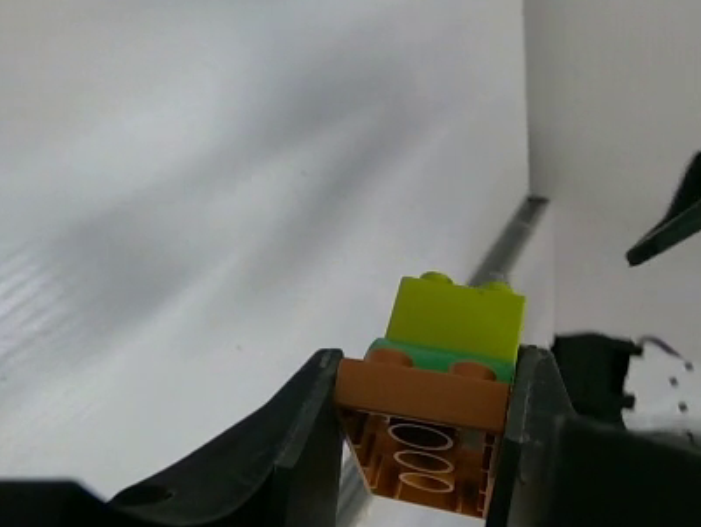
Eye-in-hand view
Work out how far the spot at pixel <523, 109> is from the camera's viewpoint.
Its depth is about 28.6 inches.

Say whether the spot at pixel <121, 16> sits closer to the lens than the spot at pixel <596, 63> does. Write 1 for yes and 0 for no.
1

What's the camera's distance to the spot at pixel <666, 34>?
Roughly 27.3 inches from the viewpoint.

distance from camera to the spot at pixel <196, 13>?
The spot at pixel <196, 13> sits about 11.6 inches away.

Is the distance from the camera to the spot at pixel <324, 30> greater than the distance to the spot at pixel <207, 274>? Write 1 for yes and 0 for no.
1

